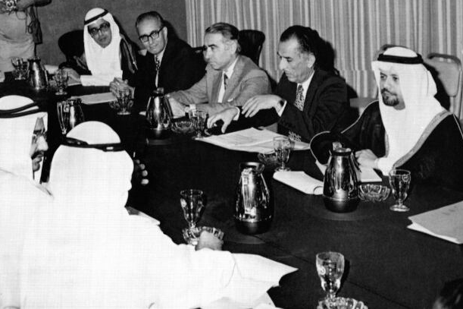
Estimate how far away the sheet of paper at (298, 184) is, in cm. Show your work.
Edge pixels: (275, 171), (322, 193)
Real span across the line of sight ~ 21.0 cm
Apparent span = sqrt((322 - 275)**2 + (193 - 171)**2) = 52 px
Focal length ~ 700 px
Depth = focal length * real span / apparent span = 700 * 21.0 / 52 = 282.7 cm
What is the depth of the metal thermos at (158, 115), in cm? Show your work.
Edge pixels: (158, 88), (158, 137)
Real span across the line of sight ~ 25.6 cm
Apparent span = 137 - 88 = 49 px
Depth = focal length * real span / apparent span = 700 * 25.6 / 49 = 365.7 cm
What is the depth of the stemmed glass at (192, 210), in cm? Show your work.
Edge pixels: (192, 188), (192, 227)
Real span across the line of sight ~ 13.4 cm
Apparent span = 227 - 188 = 39 px
Depth = focal length * real span / apparent span = 700 * 13.4 / 39 = 240.5 cm
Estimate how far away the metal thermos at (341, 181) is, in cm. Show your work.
Edge pixels: (337, 142), (337, 212)
Real span across the line of sight ~ 25.2 cm
Apparent span = 212 - 142 = 70 px
Depth = focal length * real span / apparent span = 700 * 25.2 / 70 = 252.0 cm
